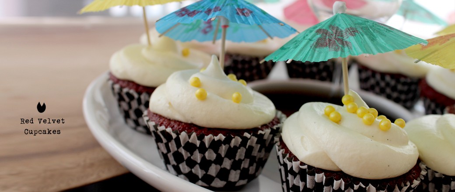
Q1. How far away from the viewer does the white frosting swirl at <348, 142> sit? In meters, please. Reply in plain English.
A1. The white frosting swirl at <348, 142> appears at a camera distance of 0.29 m.

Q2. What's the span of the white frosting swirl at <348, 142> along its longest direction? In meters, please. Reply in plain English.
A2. The overall length of the white frosting swirl at <348, 142> works out to 0.07 m.

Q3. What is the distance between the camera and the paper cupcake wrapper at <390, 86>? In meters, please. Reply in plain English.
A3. The paper cupcake wrapper at <390, 86> has a depth from the camera of 0.49 m.

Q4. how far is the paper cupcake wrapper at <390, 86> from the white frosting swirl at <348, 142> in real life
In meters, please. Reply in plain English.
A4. The distance separating the white frosting swirl at <348, 142> and the paper cupcake wrapper at <390, 86> is roughly 0.21 m.

